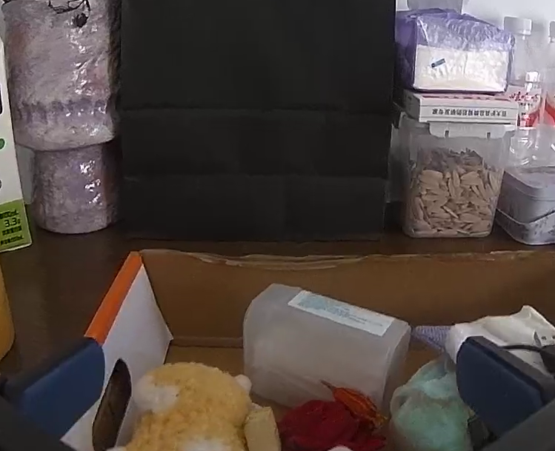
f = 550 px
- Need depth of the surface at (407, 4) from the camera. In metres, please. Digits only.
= 0.557
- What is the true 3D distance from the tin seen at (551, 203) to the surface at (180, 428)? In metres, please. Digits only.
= 0.445
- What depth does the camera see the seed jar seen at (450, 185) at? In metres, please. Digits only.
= 0.518
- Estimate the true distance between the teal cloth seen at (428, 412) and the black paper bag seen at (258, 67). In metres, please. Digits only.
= 0.347
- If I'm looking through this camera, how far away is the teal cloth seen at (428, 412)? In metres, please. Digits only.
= 0.242
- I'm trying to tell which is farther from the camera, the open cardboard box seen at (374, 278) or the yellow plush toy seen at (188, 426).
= open cardboard box
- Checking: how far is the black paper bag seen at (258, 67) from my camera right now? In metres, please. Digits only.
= 0.486
